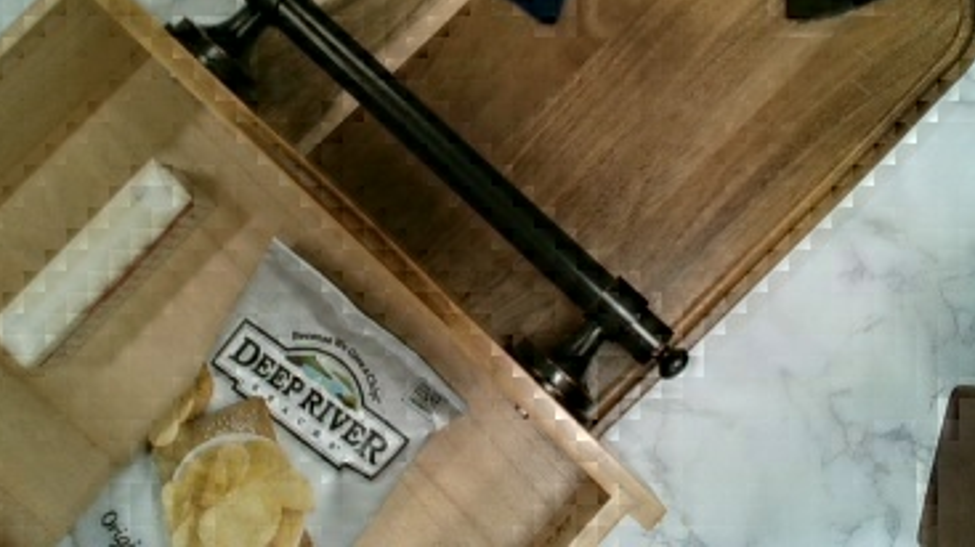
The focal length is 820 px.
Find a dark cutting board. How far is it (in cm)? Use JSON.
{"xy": [737, 136], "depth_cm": 44.6}
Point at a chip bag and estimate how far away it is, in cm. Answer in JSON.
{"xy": [298, 415], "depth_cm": 39.0}
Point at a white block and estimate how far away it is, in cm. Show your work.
Position in the image: (86, 266)
Opposite edges: (6, 349), (174, 178)
Span in pixels = √((174 - 6)² + (349 - 178)²) = 240 px
True span ≈ 11.2 cm
Depth = focal length × true span / span in pixels = 820 × 11.2 / 240 = 38.3 cm
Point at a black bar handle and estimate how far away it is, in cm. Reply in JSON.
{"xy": [444, 155], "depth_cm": 38.1}
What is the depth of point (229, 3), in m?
0.49
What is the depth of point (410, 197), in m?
0.45
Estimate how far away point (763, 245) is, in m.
0.44
